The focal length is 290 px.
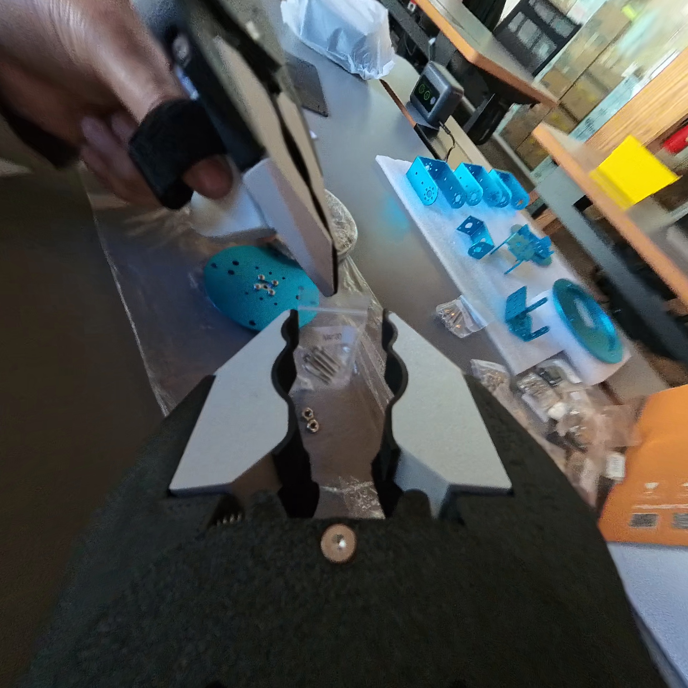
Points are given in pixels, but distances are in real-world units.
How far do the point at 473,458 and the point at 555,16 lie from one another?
8.726 feet

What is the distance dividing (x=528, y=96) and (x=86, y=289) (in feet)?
6.77

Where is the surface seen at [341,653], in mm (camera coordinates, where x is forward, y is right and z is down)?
(39, 0, 41)

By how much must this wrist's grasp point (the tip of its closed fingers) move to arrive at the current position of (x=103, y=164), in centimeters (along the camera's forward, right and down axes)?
(0.1, -12.7, -8.0)

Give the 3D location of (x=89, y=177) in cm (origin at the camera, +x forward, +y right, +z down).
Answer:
(19.2, -16.9, -11.1)

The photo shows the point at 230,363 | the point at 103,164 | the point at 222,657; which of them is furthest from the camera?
the point at 103,164

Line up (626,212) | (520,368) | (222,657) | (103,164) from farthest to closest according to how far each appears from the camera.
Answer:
(626,212) → (520,368) → (103,164) → (222,657)

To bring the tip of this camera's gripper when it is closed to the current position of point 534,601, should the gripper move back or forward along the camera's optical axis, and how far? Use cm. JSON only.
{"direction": "back", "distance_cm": 10.9}

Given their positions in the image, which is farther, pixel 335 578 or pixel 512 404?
pixel 512 404

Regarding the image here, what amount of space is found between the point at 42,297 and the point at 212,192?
109mm

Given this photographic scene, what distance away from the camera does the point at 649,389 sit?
0.39 meters

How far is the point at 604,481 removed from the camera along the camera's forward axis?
0.26 metres

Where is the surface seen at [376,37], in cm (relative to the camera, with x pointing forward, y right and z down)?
(44.2, 4.9, -47.0)

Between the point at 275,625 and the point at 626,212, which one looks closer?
the point at 275,625

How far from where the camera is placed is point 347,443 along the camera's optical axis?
182 millimetres

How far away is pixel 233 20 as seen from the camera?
0.378ft

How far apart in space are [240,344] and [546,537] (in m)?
0.17

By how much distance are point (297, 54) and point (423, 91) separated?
0.23 m

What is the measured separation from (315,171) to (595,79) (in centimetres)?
459.9

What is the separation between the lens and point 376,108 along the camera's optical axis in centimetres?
45.4

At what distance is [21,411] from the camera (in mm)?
127

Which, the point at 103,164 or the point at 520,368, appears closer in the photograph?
the point at 103,164

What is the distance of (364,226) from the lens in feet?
0.97

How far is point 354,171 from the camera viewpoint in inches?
13.30

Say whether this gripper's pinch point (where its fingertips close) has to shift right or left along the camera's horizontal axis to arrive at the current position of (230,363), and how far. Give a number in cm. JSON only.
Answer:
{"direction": "left", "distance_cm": 3.8}

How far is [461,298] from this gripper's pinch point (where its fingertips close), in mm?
196

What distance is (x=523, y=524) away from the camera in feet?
0.18
